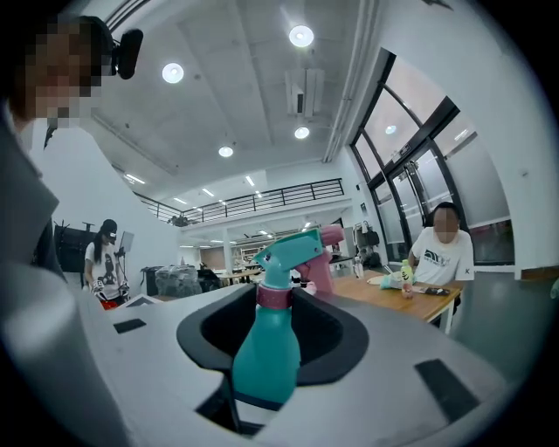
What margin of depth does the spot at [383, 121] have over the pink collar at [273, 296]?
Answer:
The depth of the spot at [383, 121] exceeds that of the pink collar at [273, 296] by 2.11m.
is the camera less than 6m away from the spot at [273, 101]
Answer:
yes
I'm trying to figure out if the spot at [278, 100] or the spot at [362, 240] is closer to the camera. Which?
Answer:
Comparing how far the spot at [278, 100] and the spot at [362, 240] are from the camera, the nearer is the spot at [278, 100].
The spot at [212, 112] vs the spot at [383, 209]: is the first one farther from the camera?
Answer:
no
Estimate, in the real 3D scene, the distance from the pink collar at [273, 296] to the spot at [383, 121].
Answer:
The spot at [383, 121] lies at a distance from the pink collar at [273, 296] of about 4.15m.
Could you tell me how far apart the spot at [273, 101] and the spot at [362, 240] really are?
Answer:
Between the spot at [273, 101] and the spot at [362, 240], the distance is 4.50m.
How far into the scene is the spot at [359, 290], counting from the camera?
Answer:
Seen from the camera, the spot at [359, 290] lies at a depth of 0.76m.
